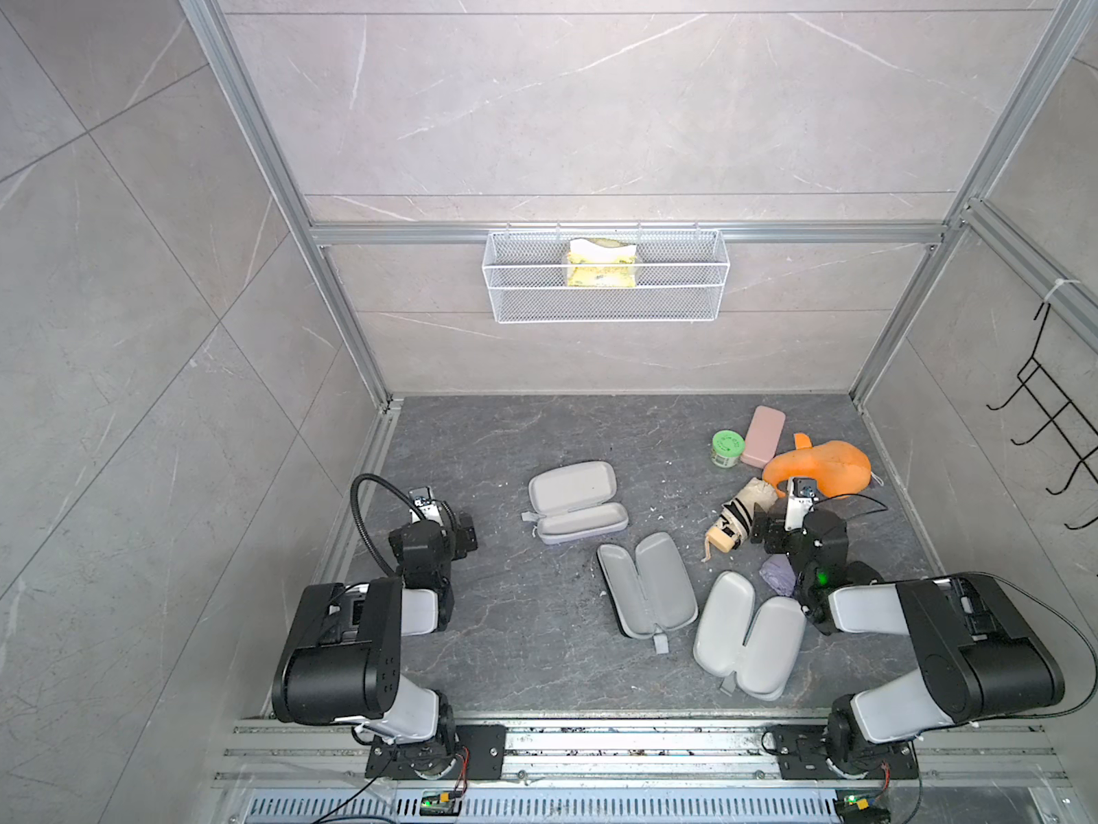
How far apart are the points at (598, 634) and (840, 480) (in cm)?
56.5
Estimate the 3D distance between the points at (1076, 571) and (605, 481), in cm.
75.2
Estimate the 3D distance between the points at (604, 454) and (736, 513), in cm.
31.4
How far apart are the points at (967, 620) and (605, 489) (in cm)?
64.3
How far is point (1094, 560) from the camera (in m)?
0.695
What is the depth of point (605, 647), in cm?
85.3
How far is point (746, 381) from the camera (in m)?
1.245
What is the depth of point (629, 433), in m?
1.158
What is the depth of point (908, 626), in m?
0.508
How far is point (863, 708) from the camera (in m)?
0.638
